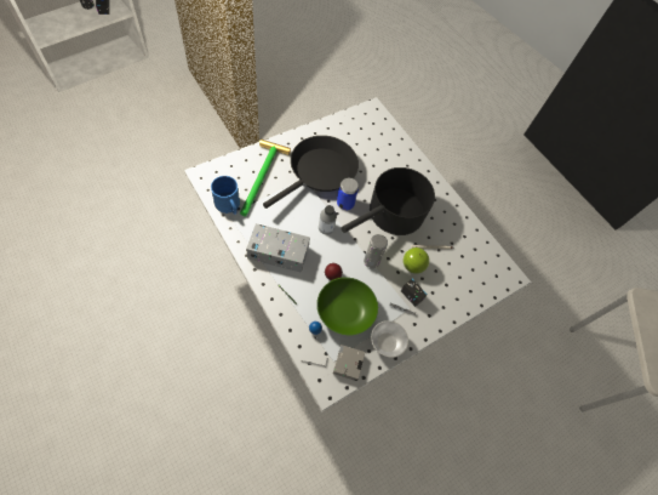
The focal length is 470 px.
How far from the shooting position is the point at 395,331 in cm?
138.0

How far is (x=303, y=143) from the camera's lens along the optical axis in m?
1.667

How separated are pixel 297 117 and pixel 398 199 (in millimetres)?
1370

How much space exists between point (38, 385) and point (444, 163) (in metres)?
2.301

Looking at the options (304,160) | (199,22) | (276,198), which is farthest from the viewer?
(199,22)

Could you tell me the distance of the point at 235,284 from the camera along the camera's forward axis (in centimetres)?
222.7

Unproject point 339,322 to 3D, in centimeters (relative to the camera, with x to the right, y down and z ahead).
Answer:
(3.3, 22.4, 138.8)

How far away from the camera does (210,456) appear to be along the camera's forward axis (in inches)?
72.98

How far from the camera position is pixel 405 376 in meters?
2.089

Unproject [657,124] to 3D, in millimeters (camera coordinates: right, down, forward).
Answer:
(1536, -574, 2181)

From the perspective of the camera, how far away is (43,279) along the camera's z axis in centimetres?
214.6

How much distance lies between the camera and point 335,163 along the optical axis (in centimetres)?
167.9

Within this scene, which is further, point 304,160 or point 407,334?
point 304,160

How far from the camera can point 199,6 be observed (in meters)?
2.169

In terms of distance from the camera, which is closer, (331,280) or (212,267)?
(331,280)

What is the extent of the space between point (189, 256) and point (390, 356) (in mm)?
1302

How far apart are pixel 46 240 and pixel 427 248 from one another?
5.969 feet

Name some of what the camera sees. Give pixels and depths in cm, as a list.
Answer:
- box (413, 292): 141.1 cm
- mug (224, 189): 156.2 cm
- bowl (347, 306): 141.5 cm
- pan (320, 165): 166.7 cm
